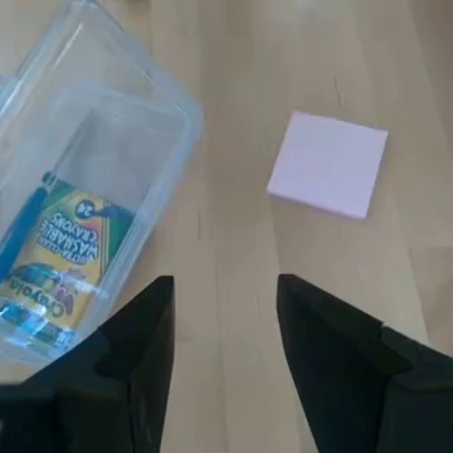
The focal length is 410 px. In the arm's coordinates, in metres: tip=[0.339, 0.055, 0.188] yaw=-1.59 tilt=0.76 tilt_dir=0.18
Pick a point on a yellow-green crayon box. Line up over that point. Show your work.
Yellow-green crayon box: pixel (49, 287)
Going straight down, the gripper lands at: (258, 355)
Offset right in the picture ≈ -0.147 m
Offset up in the picture ≈ 0.045 m
Picture right, in the arm's axes = (cos(yaw), sin(yaw)) = (cos(-1.59), sin(-1.59)) = (-0.019, -1.000)
Picture up, in the arm's axes = (-sin(yaw), cos(yaw)) = (1.000, -0.019)
Move = offset right × picture right + offset up × picture up = -0.147 × (-0.019, -1.000) + 0.045 × (1.000, -0.019) = (0.048, 0.146) m
Goal = tip + move = (0.339, 0.055) + (0.048, 0.146) = (0.387, 0.201) m
Length of the move = √(0.048² + 0.146²) = 0.154 m
Lined up already (within 0.02 m)? 0.154 ≥ 0.02, so no
